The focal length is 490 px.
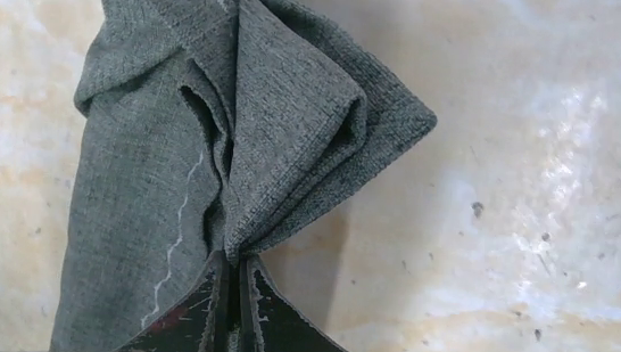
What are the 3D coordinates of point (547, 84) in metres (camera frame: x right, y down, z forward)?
(0.080, -0.031, 0.179)

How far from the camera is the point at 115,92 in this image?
0.641 ft

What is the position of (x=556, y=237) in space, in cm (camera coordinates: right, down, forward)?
(9.0, 2.3, 19.2)

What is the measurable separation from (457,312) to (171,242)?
0.124 metres

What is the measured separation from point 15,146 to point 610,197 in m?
0.267

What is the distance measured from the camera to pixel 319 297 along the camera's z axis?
0.731 feet

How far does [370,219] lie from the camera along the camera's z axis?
207 millimetres

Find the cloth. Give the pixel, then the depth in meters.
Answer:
(246, 119), 0.149 meters

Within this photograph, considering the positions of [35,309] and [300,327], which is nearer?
[300,327]

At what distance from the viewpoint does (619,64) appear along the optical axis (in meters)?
0.173

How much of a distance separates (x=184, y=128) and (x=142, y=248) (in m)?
0.060

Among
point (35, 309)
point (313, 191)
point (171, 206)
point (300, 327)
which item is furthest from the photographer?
point (35, 309)

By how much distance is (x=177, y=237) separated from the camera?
208mm

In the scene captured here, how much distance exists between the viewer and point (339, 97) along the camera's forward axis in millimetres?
134

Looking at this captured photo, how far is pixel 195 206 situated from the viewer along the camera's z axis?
0.200 metres

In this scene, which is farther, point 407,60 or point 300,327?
point 407,60

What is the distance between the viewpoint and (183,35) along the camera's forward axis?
16.6 centimetres

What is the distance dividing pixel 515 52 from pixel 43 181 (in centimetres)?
22.5
